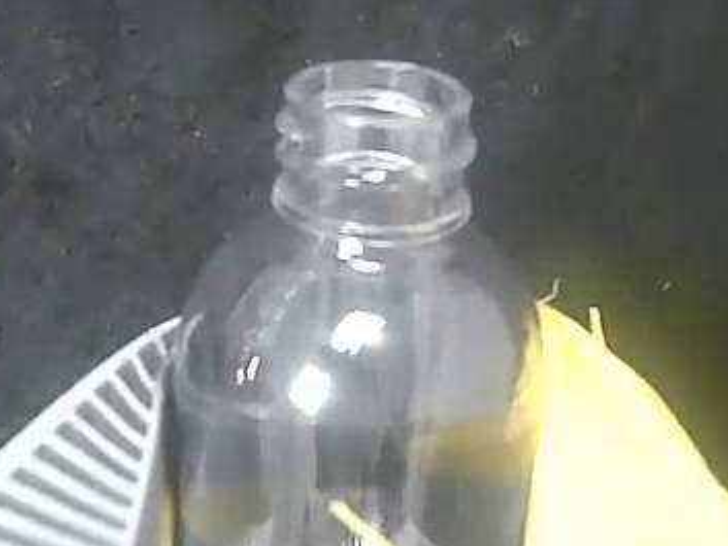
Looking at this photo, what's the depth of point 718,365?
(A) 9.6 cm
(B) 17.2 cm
(B)
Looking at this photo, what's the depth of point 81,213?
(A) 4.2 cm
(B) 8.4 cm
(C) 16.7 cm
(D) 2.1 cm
(C)
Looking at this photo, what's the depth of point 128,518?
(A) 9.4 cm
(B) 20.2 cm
(A)
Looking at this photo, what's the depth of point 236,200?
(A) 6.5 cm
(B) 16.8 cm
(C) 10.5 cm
(B)
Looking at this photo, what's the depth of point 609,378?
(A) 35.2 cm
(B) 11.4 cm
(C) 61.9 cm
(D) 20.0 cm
(B)
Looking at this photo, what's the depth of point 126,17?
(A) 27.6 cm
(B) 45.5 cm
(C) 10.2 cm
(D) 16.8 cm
(D)
